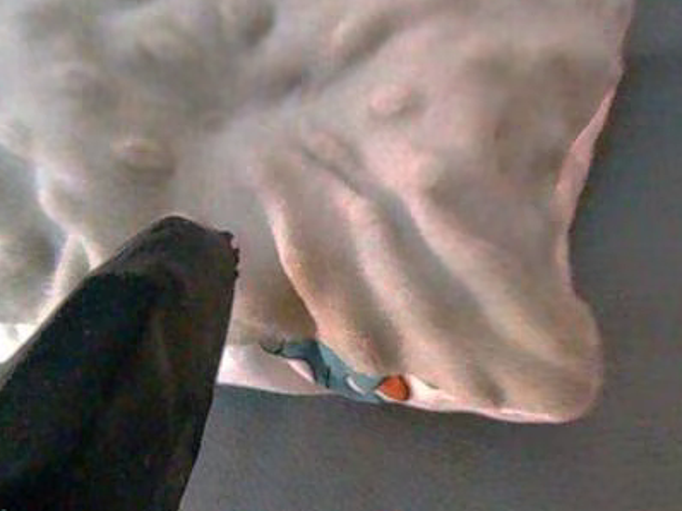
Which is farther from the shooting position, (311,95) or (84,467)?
(311,95)

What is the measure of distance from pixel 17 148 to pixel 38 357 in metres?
0.07

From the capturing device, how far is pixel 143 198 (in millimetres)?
124

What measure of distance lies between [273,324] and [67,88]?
56 millimetres

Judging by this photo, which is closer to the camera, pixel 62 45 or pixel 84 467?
pixel 84 467

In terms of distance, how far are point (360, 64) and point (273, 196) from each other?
34 millimetres

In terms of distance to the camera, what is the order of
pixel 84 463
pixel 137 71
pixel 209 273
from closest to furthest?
pixel 84 463 → pixel 209 273 → pixel 137 71

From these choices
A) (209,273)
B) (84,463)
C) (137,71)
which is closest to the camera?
(84,463)

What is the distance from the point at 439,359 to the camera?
112 millimetres

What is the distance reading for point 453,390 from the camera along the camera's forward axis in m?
0.11

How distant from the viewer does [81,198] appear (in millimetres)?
123

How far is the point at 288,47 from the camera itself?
0.454 feet

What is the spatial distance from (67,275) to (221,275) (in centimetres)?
4.2

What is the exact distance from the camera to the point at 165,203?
0.409ft

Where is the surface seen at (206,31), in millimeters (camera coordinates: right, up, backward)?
(-26, 44, -138)

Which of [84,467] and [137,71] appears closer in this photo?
[84,467]

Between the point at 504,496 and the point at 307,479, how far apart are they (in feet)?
0.14

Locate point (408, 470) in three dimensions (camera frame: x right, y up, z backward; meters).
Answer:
(0.015, -0.045, -0.150)

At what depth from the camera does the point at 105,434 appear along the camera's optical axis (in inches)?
2.52

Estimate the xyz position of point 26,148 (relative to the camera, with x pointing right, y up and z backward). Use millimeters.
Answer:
(-55, 19, -128)

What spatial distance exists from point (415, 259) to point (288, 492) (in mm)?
66

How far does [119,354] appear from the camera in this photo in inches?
2.63

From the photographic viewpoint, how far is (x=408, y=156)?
0.12 m
